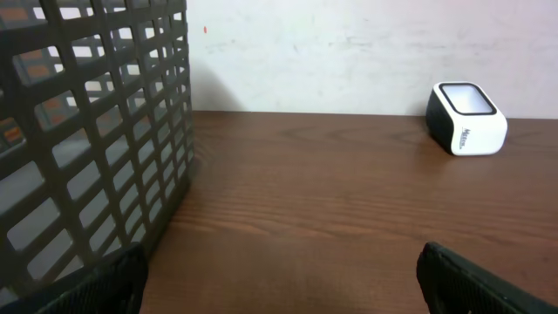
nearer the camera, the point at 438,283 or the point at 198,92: point at 438,283
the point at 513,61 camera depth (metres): 0.526
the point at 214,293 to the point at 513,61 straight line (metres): 0.642
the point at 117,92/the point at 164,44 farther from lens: point at 164,44
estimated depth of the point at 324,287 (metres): 0.269
